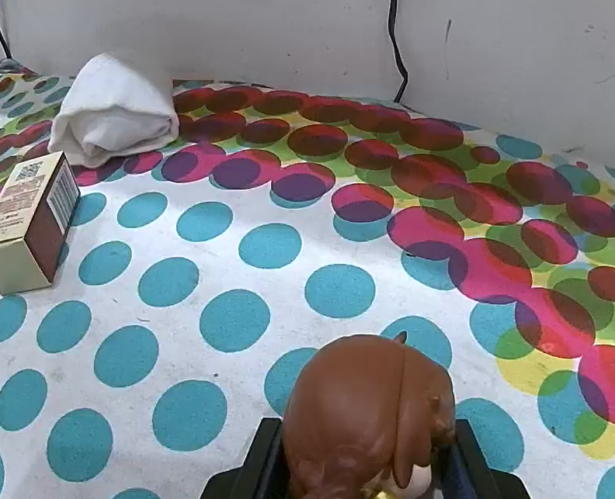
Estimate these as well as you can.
The depth at pixel column 252, row 297 is 6.5 inches.
Weighing pixel column 397, row 12 against the dotted cloth seen at column 176, row 329 for camera distance, the nearer is the dotted cloth seen at column 176, row 329.
By my estimate, pixel column 353, row 36 is 9.6 inches from the camera.
Looking at pixel column 85, row 6 and pixel column 290, row 161, the camera sits closer to pixel column 290, row 161.
Seen from the camera, of pixel column 481, row 57 and pixel column 217, row 275 the further one is pixel column 481, row 57.
